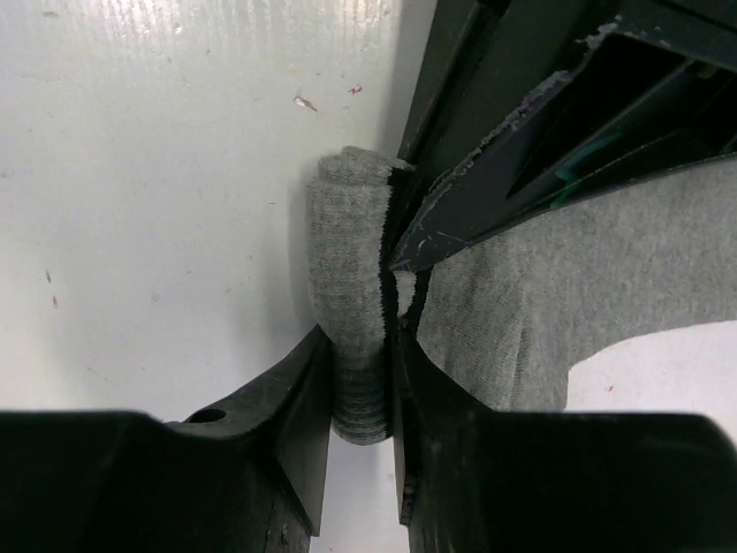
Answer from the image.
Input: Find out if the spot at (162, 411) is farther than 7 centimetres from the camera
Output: yes
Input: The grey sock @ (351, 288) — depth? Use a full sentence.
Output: The depth of the grey sock @ (351, 288) is 12.7 centimetres.
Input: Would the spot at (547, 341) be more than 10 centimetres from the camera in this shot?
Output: yes
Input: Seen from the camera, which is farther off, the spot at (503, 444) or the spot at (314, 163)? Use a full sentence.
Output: Of the spot at (503, 444) and the spot at (314, 163), the one sitting further away is the spot at (314, 163).
